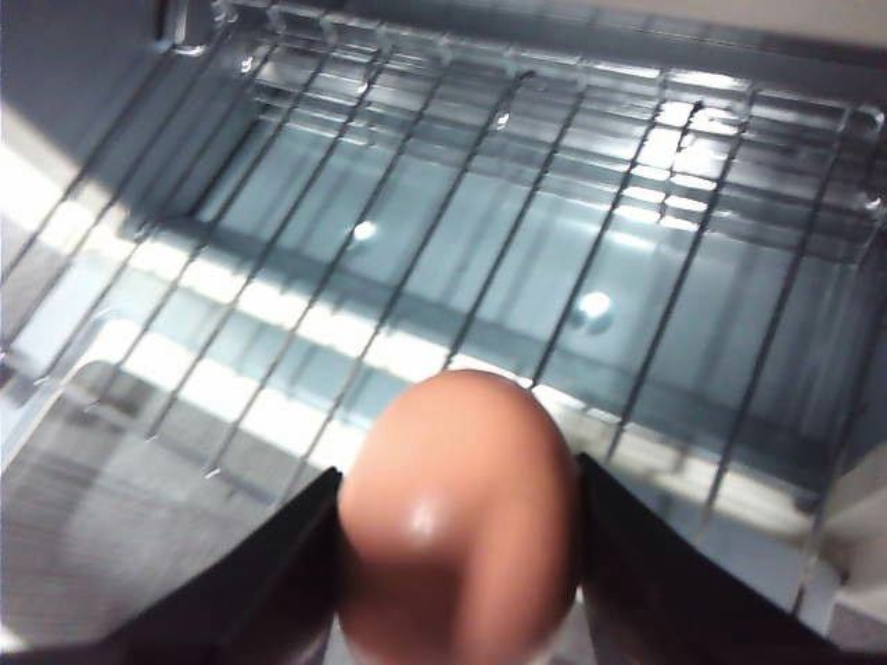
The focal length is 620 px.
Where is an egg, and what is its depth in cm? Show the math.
Position in the image: (460, 491)
Opposite edges: (340, 517), (577, 517)
Size in pixels = 577 - 340 = 237 px
Actual size ≈ 3.6 cm
Distance = focal length · actual size / size in pixels = 620 · 3.6 / 237 = 9.4 cm
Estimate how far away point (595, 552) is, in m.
0.097
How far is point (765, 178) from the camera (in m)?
0.216
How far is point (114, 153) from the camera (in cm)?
23.8
